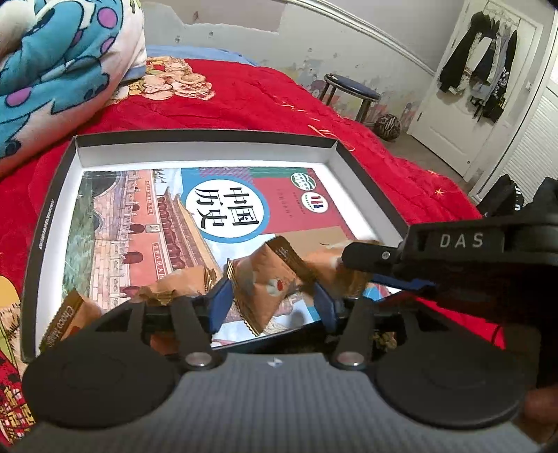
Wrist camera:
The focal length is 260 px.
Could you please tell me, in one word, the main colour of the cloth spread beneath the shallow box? Red
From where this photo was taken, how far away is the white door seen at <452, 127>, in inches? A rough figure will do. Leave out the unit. 85
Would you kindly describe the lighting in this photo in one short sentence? The scene is evenly and fairly brightly lit.
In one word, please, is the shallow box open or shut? Open
